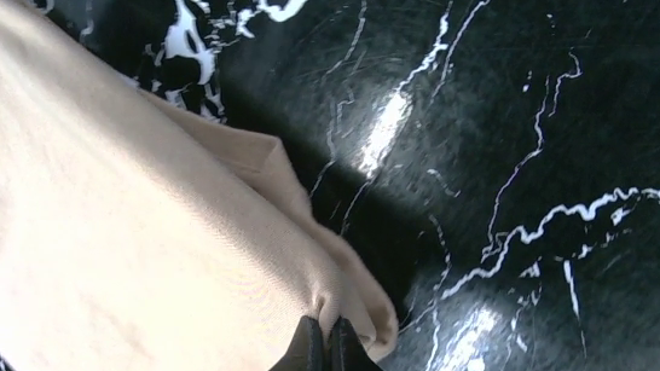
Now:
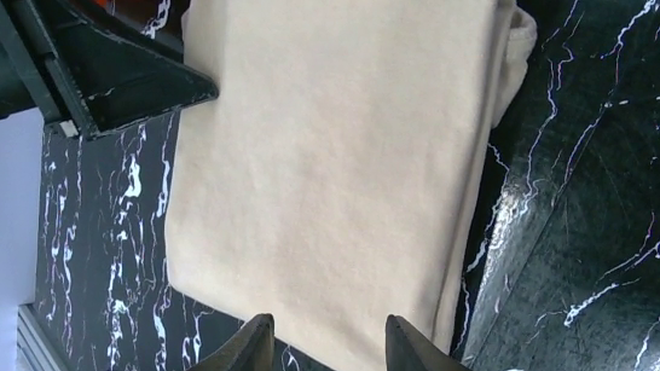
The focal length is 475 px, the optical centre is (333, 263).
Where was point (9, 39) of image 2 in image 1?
out of view
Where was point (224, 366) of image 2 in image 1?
on the gripper
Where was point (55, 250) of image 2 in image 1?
out of view
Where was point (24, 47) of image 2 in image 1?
out of view
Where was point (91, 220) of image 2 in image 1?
out of view
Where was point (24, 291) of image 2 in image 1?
out of view
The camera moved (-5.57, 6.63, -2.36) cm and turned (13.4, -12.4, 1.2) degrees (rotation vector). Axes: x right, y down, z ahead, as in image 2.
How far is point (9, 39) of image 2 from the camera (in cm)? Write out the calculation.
Same point in image 1: out of view, so can't triangulate
Depth by eye ≈ 25.2 cm
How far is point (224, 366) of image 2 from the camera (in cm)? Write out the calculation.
Same point in image 1: it moves with the camera, so can't triangulate
Depth by eye ≈ 10.1 cm
